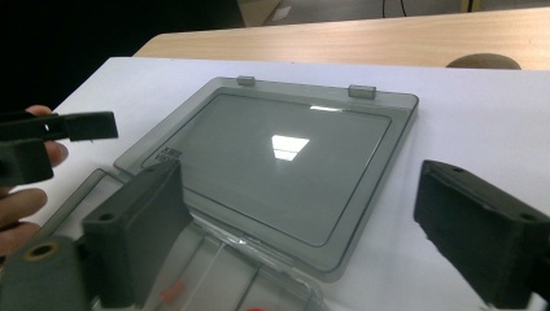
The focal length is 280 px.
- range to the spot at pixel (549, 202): 132mm
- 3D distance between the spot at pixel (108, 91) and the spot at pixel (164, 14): 637mm
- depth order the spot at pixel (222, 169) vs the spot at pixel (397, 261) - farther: the spot at pixel (222, 169)
